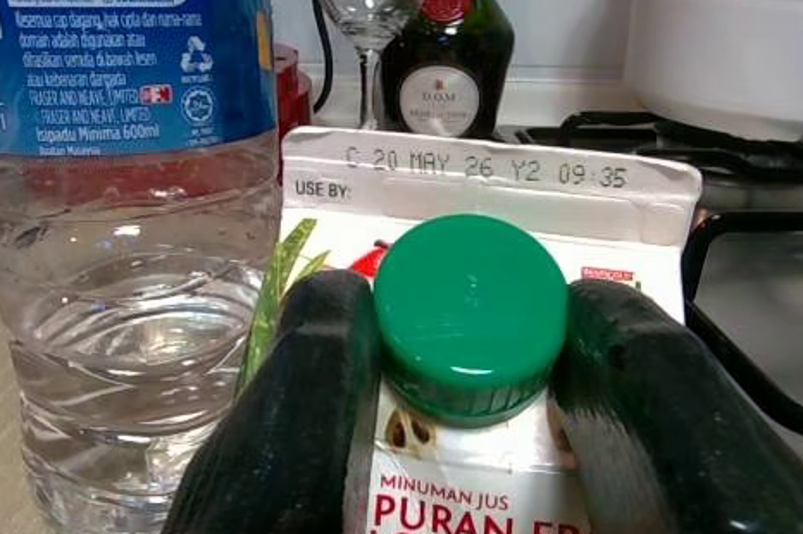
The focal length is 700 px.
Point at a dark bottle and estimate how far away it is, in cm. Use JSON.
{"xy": [445, 68], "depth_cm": 45.5}
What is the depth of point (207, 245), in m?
0.131
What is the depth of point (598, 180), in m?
0.123
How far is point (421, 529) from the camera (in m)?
0.104
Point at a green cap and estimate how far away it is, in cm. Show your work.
Location: (471, 298)
Opposite edges: (470, 216), (470, 424)
Span in the image = 424 - 216 = 208 px
Actual span ≈ 3.1 cm
Distance = focal length × actual span / span in the image = 700 × 3.1 / 208 = 10.4 cm
